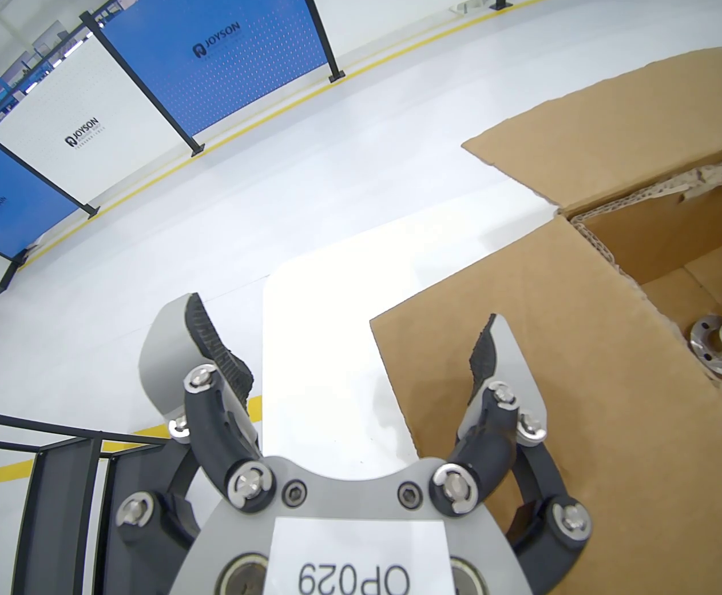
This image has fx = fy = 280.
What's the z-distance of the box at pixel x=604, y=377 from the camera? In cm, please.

9.3

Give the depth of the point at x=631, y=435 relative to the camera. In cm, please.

8.2

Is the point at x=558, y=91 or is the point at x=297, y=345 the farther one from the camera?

point at x=558, y=91

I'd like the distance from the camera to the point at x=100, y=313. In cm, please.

170.5

